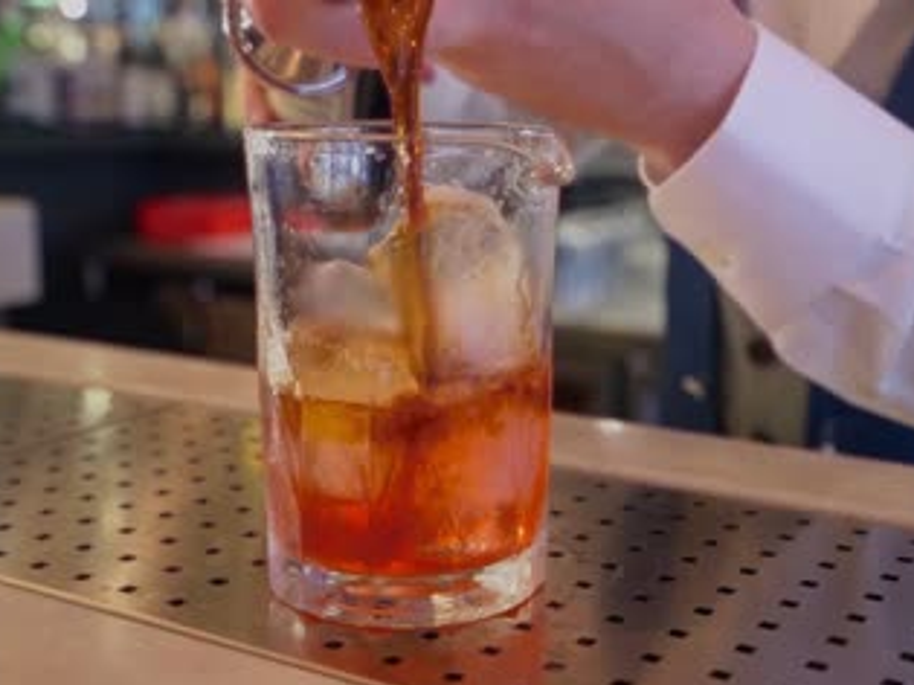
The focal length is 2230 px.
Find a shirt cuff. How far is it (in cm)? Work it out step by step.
Position in the image: (796, 187)
Opposite edges: (709, 268), (880, 111)
Apparent span = sqrt((880 - 709)**2 + (268 - 111)**2) = 232 px
Actual span ~ 8.0 cm
Depth = focal length * actual span / apparent span = 2230 * 8.0 / 232 = 76.9 cm
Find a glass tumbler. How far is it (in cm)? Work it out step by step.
Position in the image: (404, 367)
Opposite edges: (381, 123), (404, 622)
Apparent span = sqrt((404 - 381)**2 + (622 - 123)**2) = 500 px
Actual span ~ 14.1 cm
Depth = focal length * actual span / apparent span = 2230 * 14.1 / 500 = 62.9 cm
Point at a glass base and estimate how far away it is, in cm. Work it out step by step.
Position in the image: (407, 593)
Opposite edges: (274, 593), (541, 584)
Apparent span = sqrt((541 - 274)**2 + (593 - 584)**2) = 267 px
Actual span ~ 7.7 cm
Depth = focal length * actual span / apparent span = 2230 * 7.7 / 267 = 64.3 cm
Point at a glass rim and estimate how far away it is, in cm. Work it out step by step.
Position in the image: (439, 137)
Opposite edges: (245, 129), (570, 152)
Apparent span = sqrt((570 - 245)**2 + (152 - 129)**2) = 326 px
Actual span ~ 9.2 cm
Depth = focal length * actual span / apparent span = 2230 * 9.2 / 326 = 62.9 cm
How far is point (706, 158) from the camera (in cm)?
74.8
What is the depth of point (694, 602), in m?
0.66
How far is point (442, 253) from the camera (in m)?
0.61
